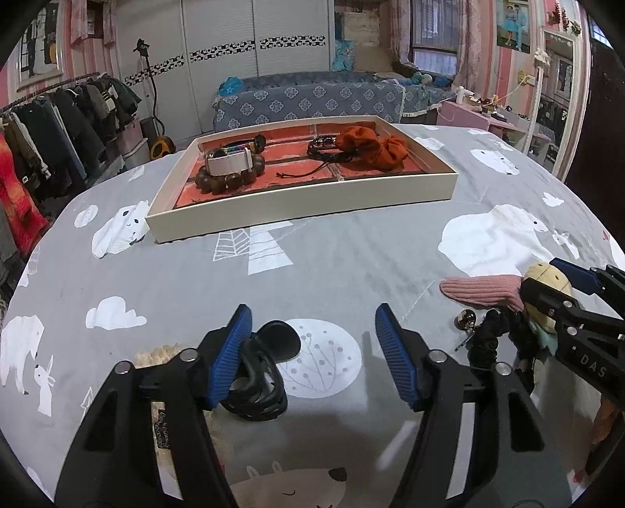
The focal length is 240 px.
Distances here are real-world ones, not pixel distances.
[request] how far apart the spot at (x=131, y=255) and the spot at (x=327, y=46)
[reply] About 370.6 cm.
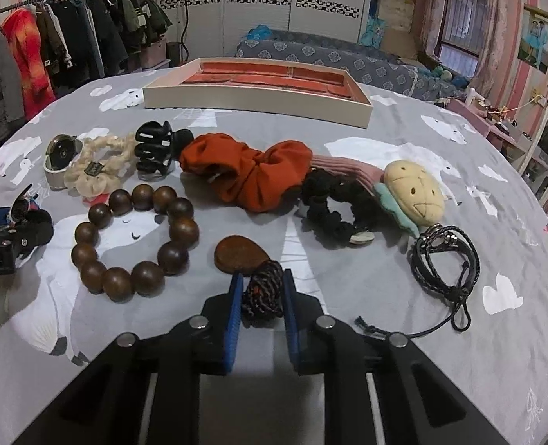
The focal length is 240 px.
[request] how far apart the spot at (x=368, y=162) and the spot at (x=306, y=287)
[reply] About 16.7 cm.
